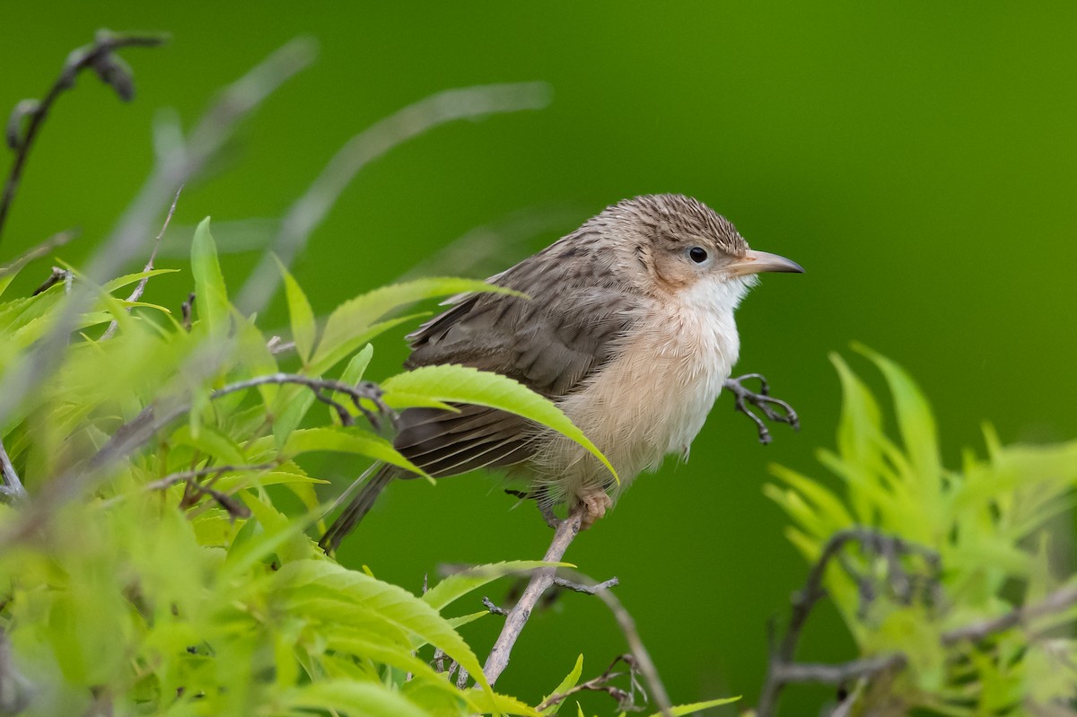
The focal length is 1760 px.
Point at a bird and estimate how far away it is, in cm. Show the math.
Position in the image: (588, 355)
Edges: (323, 546), (747, 242)
Size in pixels = √((747 - 323)² + (546 - 242)²) = 522 px
Physical size ≈ 13.8 cm
Distance from the camera = focal length · physical size / size in pixels = 1760 · 13.8 / 522 = 46.5 cm
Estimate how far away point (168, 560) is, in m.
0.24
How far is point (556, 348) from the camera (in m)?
0.47
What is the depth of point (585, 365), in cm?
46.3
